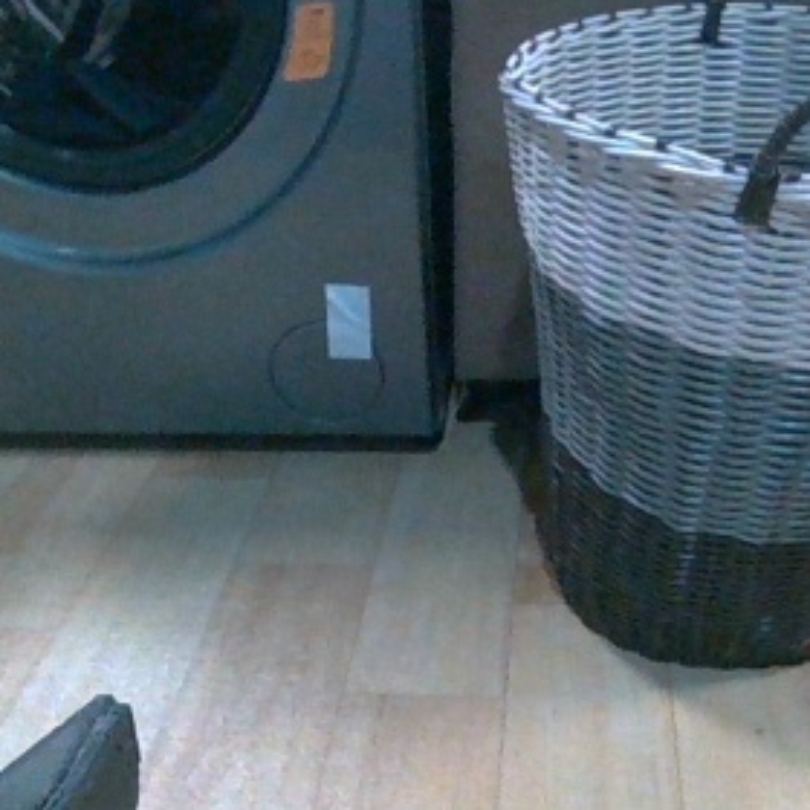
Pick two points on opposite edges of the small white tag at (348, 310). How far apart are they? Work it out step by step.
True size ≈ 6.3 cm
Opposite edges: (347, 284), (351, 359)
Size in the image = sqrt((351 - 347)^2 + (359 - 284)^2) = 75 px
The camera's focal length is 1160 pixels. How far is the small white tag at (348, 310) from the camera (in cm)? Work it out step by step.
Depth = focal length * true size / size in the image = 1160 * 6.3 / 75 = 97.4 cm
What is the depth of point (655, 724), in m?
0.836
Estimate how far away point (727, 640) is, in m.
0.848
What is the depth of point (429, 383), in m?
1.004
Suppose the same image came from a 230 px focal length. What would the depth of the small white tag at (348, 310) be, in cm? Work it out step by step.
Depth = focal length * true size / size in the image = 230 * 6.3 / 75 = 19.3 cm
